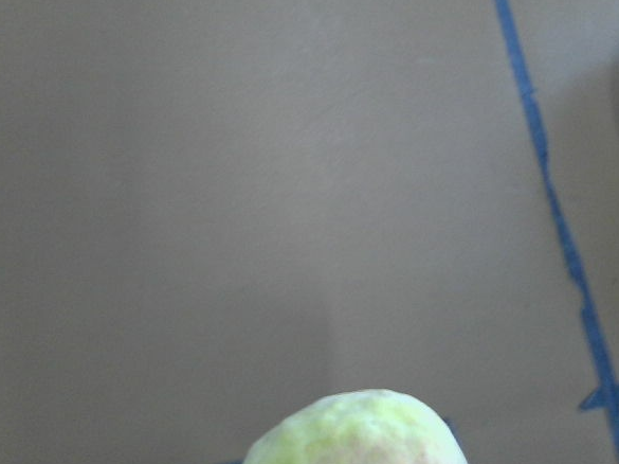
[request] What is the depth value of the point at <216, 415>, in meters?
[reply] 0.238 m, roughly.
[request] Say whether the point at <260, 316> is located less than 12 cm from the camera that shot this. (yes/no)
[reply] No
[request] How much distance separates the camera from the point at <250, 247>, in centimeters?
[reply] Roughly 26.2 cm from the viewpoint.
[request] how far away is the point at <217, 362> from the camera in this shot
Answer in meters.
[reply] About 0.245 m from the camera.
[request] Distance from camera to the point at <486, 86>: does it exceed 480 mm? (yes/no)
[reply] No
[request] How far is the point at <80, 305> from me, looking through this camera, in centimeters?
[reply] About 24.7 cm from the camera.
